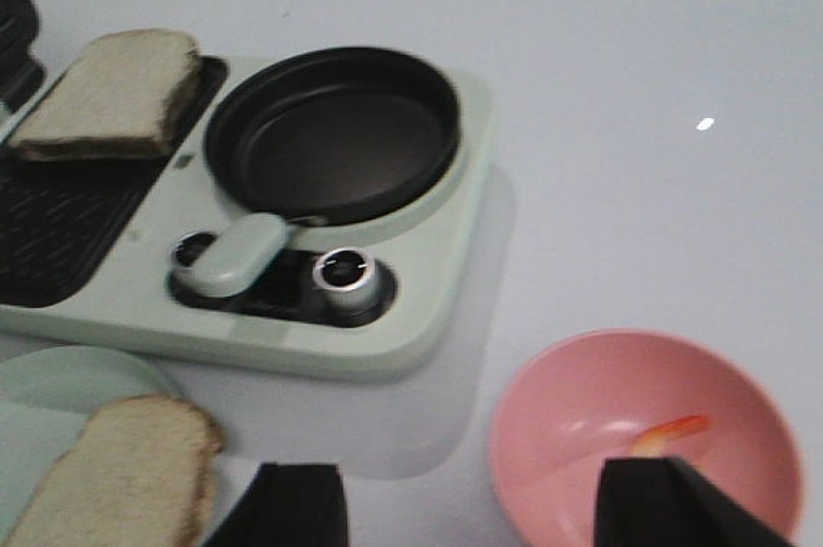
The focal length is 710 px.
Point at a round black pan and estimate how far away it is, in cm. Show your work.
Position in the image: (335, 136)
Edge pixels: (206, 136), (459, 136)
Size in pixels = 459 - 206 = 253 px
Real size ≈ 16.1 cm
Depth = focal length × real size / size in pixels = 710 × 16.1 / 253 = 45.2 cm
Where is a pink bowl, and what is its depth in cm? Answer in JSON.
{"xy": [574, 409], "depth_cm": 35.9}
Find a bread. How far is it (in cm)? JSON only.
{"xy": [113, 518], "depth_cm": 35.8}
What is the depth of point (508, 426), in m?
0.328
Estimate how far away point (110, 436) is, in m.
0.385
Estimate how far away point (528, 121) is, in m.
0.545
